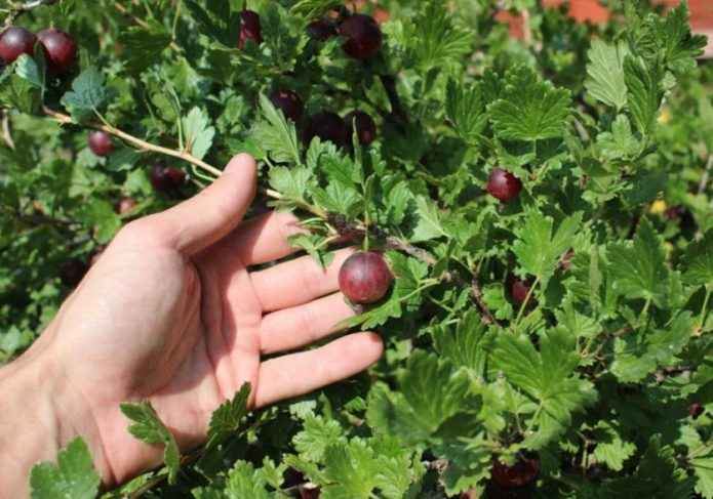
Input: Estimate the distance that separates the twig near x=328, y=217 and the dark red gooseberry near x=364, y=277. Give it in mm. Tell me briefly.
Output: Roughly 34 mm.
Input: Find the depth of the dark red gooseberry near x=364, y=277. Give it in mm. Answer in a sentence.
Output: It's about 426 mm away.
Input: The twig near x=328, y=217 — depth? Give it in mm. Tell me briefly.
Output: About 443 mm from the camera.
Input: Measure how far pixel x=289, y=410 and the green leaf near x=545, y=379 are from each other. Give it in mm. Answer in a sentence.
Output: That's roughly 148 mm.
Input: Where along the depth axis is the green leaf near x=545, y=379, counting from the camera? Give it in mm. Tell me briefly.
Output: About 359 mm from the camera.
